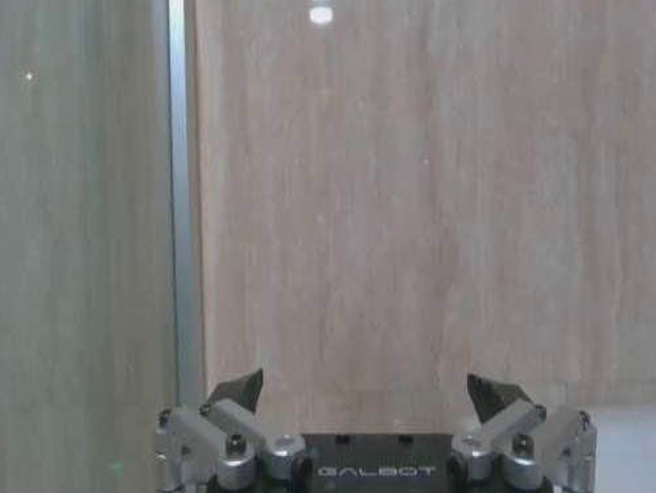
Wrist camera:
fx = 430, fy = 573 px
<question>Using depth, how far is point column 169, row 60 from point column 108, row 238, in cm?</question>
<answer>About 22.2cm.</answer>
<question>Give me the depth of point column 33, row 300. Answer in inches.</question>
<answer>About 26.8in.</answer>
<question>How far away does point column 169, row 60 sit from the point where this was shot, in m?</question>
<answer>About 0.665m.</answer>
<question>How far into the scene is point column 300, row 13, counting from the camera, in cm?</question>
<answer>About 68.5cm.</answer>
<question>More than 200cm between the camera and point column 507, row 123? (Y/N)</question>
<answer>N.</answer>
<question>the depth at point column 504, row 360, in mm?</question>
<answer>About 682mm.</answer>
